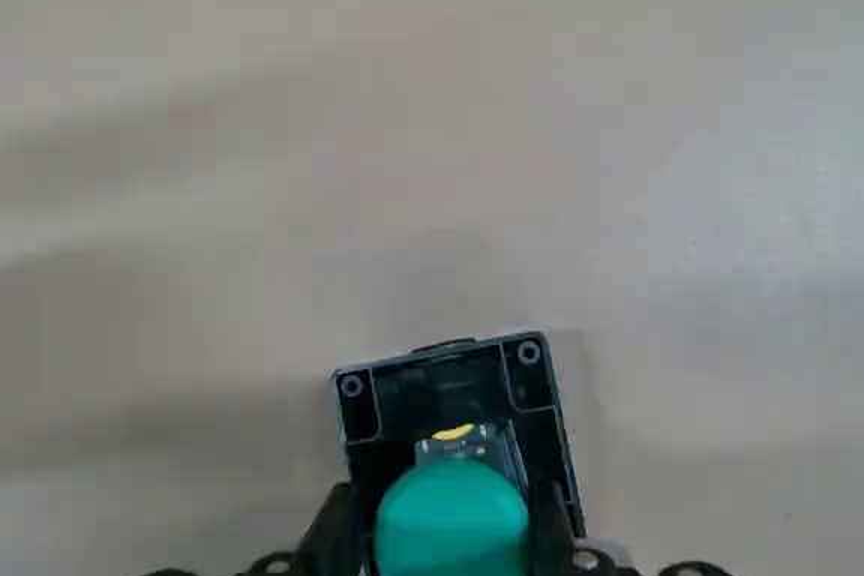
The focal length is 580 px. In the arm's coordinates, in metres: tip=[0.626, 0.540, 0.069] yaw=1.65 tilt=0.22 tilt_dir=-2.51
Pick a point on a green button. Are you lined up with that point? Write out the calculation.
Green button: at (452, 542)
Where the gripper would land: (450, 503)
Error right in the image ~ 0.004 m
Error up in the image ~ -0.005 m
Image right, in the arm's axes = (cos(yaw), sin(yaw)) = (cos(1.65), sin(1.65)) = (-0.079, 0.997)
Image up, in the arm's axes = (-sin(yaw), cos(yaw)) = (-0.997, -0.079)
Move = error right * image right + error up * image up = 0.004 * (-0.079, 0.997) + (-0.005) * (-0.997, -0.079) = (0.005, 0.004) m
New position = tip + move = (0.626, 0.540) + (0.005, 0.004) = (0.631, 0.544) m
Length of the move = sqrt(0.005**2 + 0.004**2) = 0.006 m
Lined up (within 0.02 m)? 0.006 < 0.02, so yes
